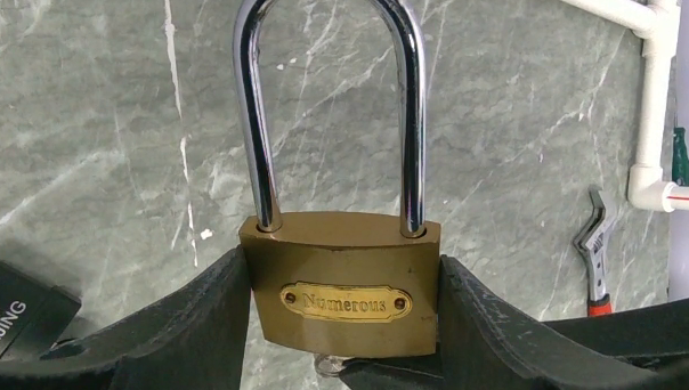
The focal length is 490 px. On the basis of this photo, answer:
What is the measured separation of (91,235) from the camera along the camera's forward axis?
0.291m

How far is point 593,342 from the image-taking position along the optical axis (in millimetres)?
160

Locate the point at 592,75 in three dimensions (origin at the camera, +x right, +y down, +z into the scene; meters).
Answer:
(0.263, -0.126, 0.509)

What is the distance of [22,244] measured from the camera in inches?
10.80

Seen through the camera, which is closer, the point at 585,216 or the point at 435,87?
the point at 435,87

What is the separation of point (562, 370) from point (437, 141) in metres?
0.356

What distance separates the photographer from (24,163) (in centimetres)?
27.2

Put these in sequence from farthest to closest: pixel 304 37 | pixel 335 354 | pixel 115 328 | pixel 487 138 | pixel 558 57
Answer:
pixel 558 57, pixel 487 138, pixel 304 37, pixel 335 354, pixel 115 328

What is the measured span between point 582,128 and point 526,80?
0.101m

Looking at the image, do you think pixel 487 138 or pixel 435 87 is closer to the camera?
pixel 435 87

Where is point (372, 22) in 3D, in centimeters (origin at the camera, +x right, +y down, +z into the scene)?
(2.1, -12.9, 37.1)

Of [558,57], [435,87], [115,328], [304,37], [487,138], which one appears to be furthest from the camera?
[558,57]

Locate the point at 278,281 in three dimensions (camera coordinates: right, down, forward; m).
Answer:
(-0.018, 0.025, 0.141)

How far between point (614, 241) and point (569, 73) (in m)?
0.208

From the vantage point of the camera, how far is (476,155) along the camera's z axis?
434 millimetres

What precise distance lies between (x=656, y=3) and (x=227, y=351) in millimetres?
607

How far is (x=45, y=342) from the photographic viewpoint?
0.259 m

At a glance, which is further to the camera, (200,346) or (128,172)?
(128,172)

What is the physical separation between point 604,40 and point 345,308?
50.4 centimetres

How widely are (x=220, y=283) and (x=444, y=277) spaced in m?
0.057

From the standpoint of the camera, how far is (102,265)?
295 millimetres

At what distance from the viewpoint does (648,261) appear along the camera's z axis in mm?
601

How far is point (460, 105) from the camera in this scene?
0.420 meters
